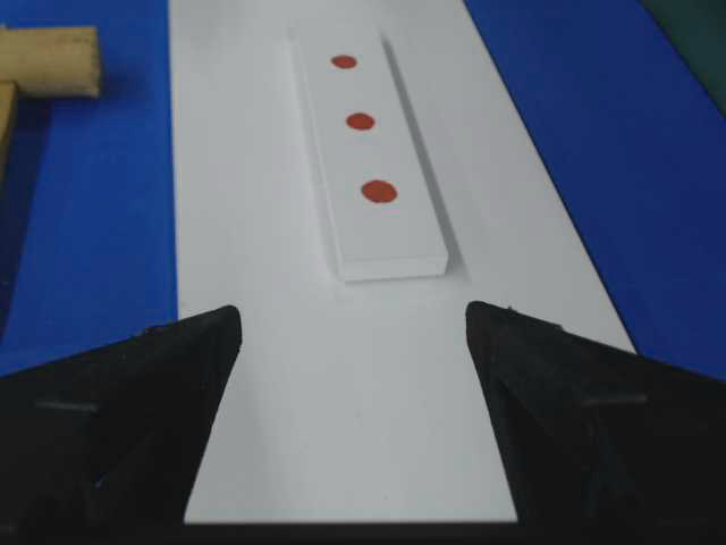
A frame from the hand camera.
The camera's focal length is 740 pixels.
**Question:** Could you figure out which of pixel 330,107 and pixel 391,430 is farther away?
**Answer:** pixel 330,107

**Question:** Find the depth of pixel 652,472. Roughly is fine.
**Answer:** 75 mm

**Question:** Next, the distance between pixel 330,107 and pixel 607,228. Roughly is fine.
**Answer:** 177 mm

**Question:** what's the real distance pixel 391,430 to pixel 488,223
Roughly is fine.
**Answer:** 143 mm

